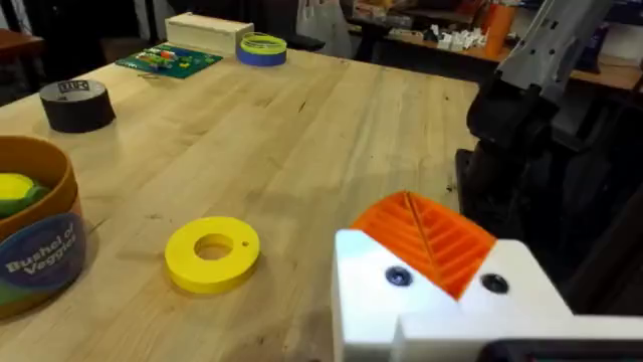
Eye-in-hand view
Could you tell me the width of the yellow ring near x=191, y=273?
Approx. 8.5 centimeters
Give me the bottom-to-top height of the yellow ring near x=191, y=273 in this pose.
Approx. 1.6 centimeters
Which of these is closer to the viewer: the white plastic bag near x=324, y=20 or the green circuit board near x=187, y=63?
The green circuit board
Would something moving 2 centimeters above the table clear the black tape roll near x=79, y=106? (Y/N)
N
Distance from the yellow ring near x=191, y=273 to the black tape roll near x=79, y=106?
Approx. 34.6 centimeters
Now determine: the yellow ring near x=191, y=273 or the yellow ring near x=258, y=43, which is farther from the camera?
The yellow ring near x=258, y=43
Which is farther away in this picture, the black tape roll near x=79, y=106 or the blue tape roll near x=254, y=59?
The blue tape roll
